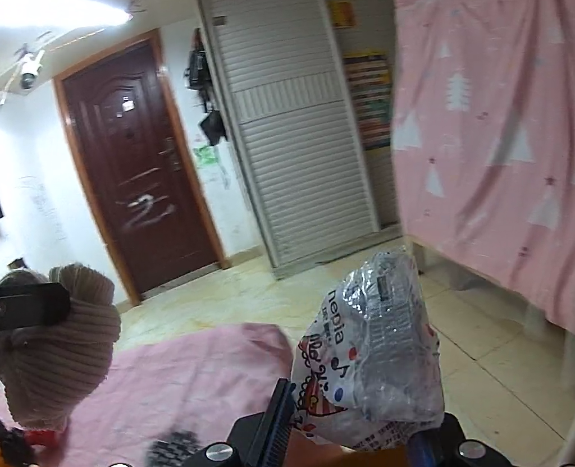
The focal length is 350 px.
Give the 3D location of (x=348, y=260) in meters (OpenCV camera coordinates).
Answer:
(0.401, 0.176, 2.225)

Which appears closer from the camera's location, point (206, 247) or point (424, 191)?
point (424, 191)

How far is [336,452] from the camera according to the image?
29.9 cm

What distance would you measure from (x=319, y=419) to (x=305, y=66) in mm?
2175

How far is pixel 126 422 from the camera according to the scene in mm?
260

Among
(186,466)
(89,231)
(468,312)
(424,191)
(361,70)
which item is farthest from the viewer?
(89,231)

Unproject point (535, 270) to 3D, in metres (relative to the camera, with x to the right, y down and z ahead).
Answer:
(0.813, 0.088, 0.924)

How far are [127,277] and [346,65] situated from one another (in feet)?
7.369

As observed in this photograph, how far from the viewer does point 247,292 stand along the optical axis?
2240mm

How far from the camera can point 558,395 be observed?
778mm

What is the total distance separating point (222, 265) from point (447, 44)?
223.8 cm

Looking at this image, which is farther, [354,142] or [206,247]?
[206,247]

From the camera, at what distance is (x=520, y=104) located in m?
0.912

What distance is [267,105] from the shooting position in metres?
1.981

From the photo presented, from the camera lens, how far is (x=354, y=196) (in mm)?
2249

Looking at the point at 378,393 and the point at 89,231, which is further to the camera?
the point at 89,231

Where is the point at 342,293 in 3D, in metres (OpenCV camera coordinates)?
(0.018, 0.019, 0.110)

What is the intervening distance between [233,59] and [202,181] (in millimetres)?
1007

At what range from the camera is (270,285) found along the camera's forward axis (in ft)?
7.276

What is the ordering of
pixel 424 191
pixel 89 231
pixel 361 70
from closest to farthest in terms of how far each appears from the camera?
pixel 424 191 → pixel 361 70 → pixel 89 231

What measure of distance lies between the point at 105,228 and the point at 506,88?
2.690 m

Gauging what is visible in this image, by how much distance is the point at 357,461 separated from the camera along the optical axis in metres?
0.280

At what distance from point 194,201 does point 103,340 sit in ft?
8.490
